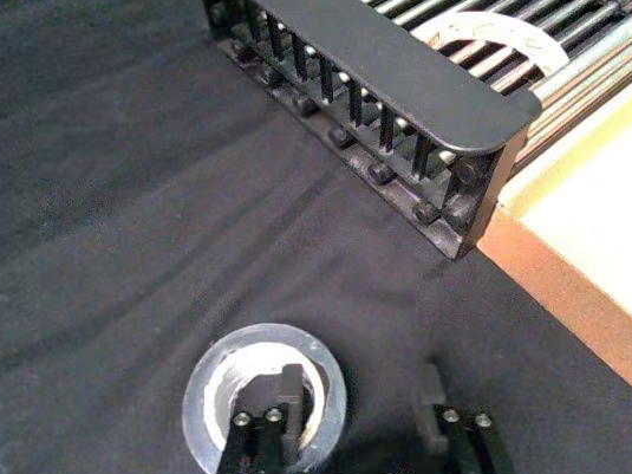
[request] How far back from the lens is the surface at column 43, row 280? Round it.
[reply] Roughly 23 cm from the viewpoint.
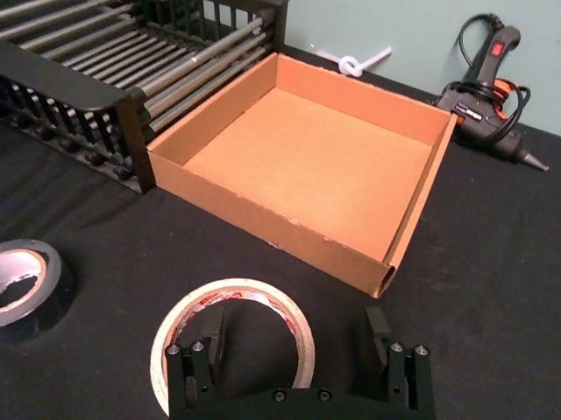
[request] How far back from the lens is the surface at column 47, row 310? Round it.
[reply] Roughly 20 cm from the viewpoint.
